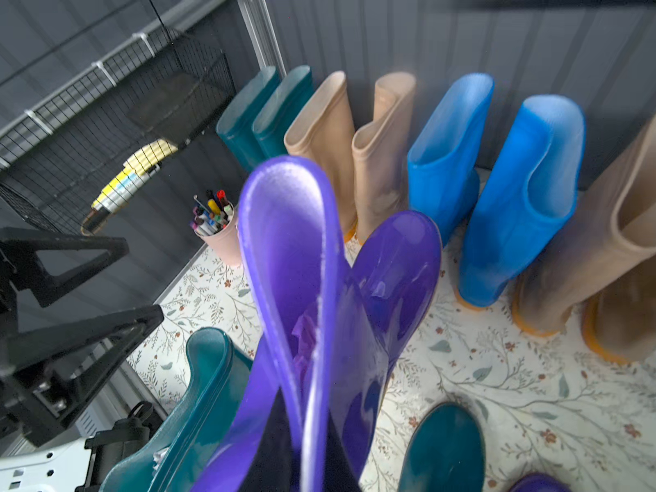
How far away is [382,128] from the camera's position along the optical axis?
35.6 centimetres

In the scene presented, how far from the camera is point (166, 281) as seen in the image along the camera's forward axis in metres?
0.671

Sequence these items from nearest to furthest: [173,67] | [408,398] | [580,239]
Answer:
[580,239], [408,398], [173,67]

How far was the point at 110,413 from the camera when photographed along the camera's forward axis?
50.1 centimetres

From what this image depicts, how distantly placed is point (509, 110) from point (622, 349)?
1.268 feet

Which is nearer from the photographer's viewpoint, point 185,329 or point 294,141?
point 294,141

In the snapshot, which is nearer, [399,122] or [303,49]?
[399,122]

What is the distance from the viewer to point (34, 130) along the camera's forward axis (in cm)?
37.5

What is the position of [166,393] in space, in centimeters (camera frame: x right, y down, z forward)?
(-30.9, 26.1, 50.3)

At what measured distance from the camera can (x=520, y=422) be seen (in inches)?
15.86

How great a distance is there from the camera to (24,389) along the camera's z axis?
0.409 feet

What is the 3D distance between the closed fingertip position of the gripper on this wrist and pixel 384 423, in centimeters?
39.6

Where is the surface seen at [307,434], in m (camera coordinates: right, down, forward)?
(-0.005, 0.042, 0.066)

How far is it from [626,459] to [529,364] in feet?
0.387

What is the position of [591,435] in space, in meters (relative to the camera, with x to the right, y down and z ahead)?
(0.329, 0.221, 0.386)

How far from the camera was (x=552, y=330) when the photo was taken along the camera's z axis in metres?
0.420

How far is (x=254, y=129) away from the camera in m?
0.418

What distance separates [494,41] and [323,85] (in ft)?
0.943

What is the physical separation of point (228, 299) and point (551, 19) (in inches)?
27.35

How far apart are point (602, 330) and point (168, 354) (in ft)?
2.339

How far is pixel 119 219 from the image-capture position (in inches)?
21.04

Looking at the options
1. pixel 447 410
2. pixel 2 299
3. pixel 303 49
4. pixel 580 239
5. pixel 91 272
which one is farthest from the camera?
pixel 303 49

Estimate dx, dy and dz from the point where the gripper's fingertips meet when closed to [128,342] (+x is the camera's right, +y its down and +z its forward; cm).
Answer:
(-12.6, 1.1, 7.8)

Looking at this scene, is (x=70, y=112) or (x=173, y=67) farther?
(x=173, y=67)

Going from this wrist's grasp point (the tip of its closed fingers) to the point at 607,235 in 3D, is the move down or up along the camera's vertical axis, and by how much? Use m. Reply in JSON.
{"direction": "up", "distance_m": 0.058}

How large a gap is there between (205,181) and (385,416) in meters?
0.610

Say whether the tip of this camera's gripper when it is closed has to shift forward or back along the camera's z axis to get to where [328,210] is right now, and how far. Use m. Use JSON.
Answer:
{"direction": "back", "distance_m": 0.019}
